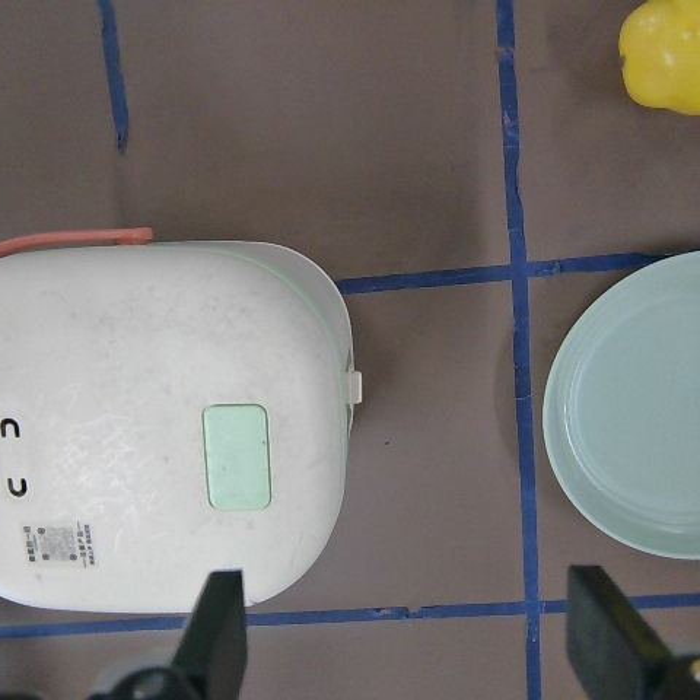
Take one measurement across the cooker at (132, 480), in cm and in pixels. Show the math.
Physical span ≈ 16.1 cm
Edge pixels: (132, 245), (132, 613)
Apparent span = 613 - 245 = 368 px
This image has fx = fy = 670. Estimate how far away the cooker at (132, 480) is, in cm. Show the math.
Distance from the camera = focal length * physical span / apparent span = 670 * 16.1 / 368 = 29.3 cm
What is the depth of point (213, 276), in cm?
26.8
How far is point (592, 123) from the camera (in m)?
0.409
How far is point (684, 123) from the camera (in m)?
0.405
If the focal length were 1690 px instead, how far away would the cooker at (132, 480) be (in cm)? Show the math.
Distance from the camera = focal length * physical span / apparent span = 1690 * 16.1 / 368 = 73.9 cm
